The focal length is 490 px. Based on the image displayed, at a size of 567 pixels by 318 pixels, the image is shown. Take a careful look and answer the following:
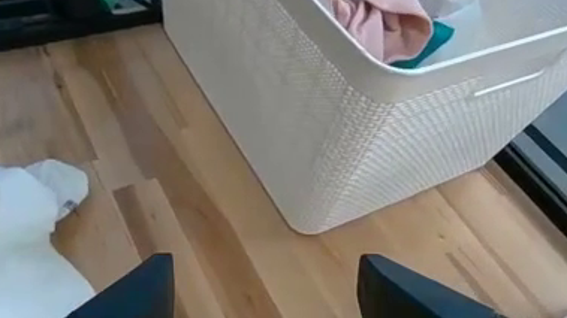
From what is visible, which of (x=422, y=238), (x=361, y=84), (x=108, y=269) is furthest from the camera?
(x=422, y=238)

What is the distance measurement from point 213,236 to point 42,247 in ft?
0.471

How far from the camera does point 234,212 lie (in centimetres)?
45.0

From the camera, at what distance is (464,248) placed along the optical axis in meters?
0.486

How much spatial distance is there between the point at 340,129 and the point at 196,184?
0.612 feet

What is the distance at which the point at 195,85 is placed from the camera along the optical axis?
1.790ft

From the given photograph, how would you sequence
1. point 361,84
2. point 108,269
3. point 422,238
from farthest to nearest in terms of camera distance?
point 422,238 → point 108,269 → point 361,84

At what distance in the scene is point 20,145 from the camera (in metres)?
0.441

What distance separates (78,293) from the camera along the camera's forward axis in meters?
0.354

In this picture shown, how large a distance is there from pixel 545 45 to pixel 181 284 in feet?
1.039

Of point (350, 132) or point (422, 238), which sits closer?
point (350, 132)

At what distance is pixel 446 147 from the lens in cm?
42.8

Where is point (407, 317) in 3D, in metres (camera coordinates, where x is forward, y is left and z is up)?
(0.085, -0.021, -0.027)

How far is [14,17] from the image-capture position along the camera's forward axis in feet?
1.767

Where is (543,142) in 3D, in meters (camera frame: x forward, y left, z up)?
(1.994, -0.998, 0.059)

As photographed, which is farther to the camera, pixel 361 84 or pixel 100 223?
pixel 100 223

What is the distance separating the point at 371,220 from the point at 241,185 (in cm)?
13.1

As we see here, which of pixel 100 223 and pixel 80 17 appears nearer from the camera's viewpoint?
pixel 100 223

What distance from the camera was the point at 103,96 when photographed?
506 millimetres

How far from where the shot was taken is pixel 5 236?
0.357 meters

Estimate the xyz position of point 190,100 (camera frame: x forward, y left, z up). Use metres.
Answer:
(0.529, 0.102, 0.063)

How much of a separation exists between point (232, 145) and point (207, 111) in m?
0.053

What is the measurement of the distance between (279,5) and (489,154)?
0.305 metres
